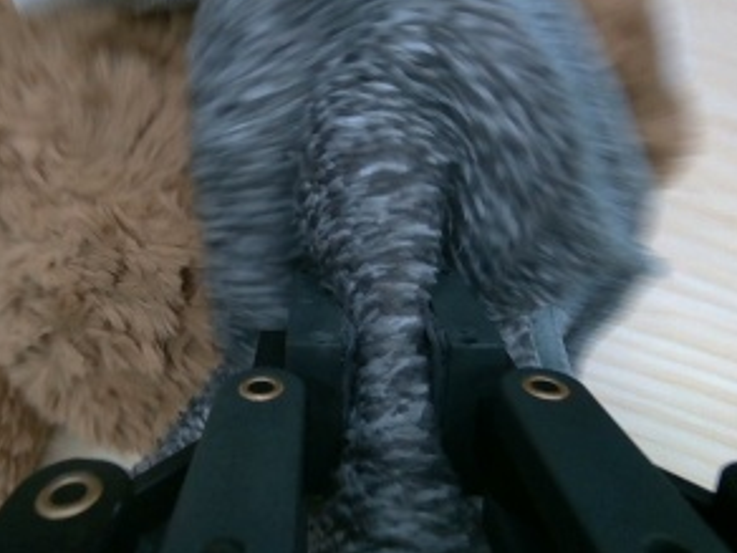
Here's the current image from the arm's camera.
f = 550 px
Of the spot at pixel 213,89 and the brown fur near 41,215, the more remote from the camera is the brown fur near 41,215.
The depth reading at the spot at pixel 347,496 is seventy-nine millimetres.
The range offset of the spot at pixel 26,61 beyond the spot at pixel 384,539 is eighty-one millimetres.
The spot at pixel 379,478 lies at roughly seventy-eight millimetres from the camera.
